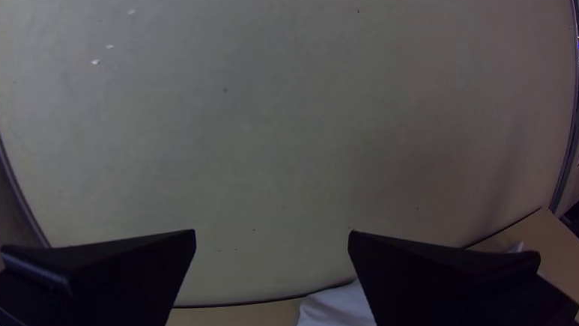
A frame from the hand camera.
**Question:** Less than 800 millimeters from the camera: is that where the point at (350, 324) is? (yes/no)
**Answer:** Yes

**Question:** Please give distance of the point at (194, 158) from the point at (383, 157). Roughly is fine.
**Answer:** ~277 millimeters

**Question:** From the camera, how far is the point at (74, 52)? Roughly is fine.
**Answer:** ~242 millimeters

**Question:** What's the z-distance of the point at (429, 100) from the camera? Roughly is fine.
**Answer:** ~357 millimeters

**Question:** How far is the point at (350, 324) away from the point at (258, 319)? Roughly is fine.
**Answer:** ~171 millimeters

**Question:** Please estimate how far the point at (74, 52) lies from the point at (429, 100). Roughly is fine.
**Answer:** ~532 millimeters

**Question:** How far does the point at (194, 158) lie from the point of view of this shot? Roughly is fine.
**Answer:** ~338 millimeters

